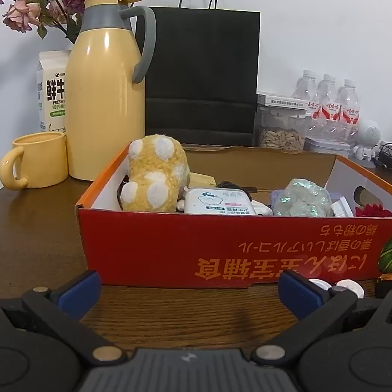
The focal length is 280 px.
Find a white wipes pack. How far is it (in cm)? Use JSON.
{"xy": [220, 203], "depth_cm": 23.9}
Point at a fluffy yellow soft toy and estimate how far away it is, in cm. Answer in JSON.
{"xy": [156, 178], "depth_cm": 26.5}
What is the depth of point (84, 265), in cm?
24.3
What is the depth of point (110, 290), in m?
0.21
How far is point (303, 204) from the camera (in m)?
0.24
